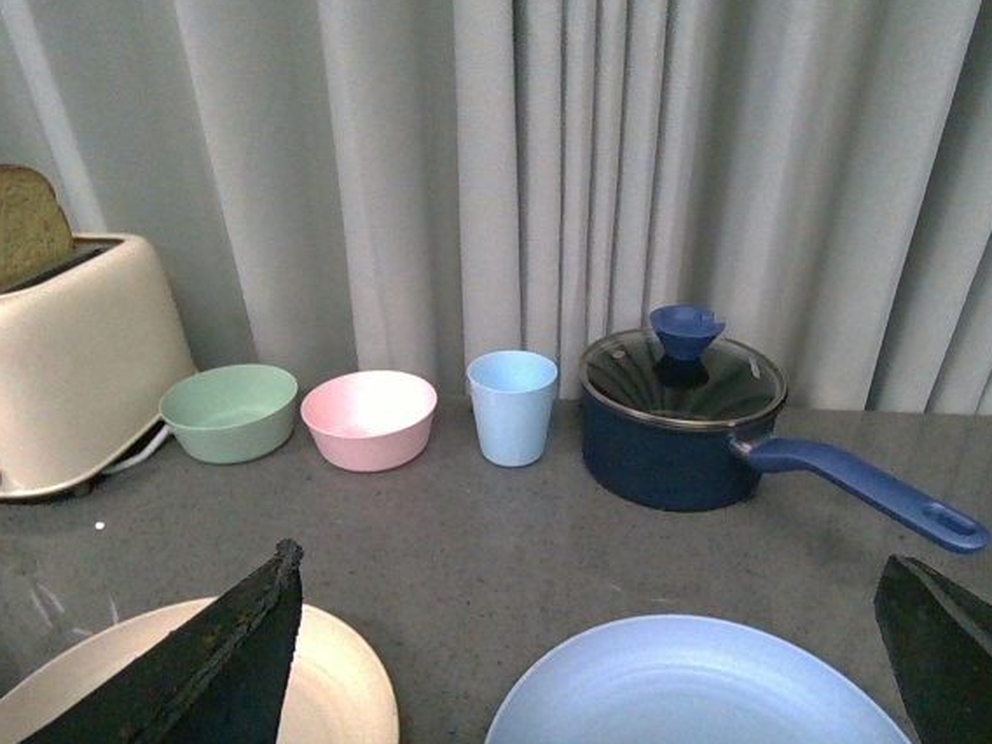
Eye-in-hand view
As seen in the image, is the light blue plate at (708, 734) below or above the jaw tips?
below

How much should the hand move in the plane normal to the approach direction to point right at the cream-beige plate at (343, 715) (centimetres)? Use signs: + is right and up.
(-10.8, -25.8)

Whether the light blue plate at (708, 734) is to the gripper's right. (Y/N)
Y

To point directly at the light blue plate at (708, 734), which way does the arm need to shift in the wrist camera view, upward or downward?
down

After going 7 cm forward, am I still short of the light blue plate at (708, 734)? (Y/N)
Y

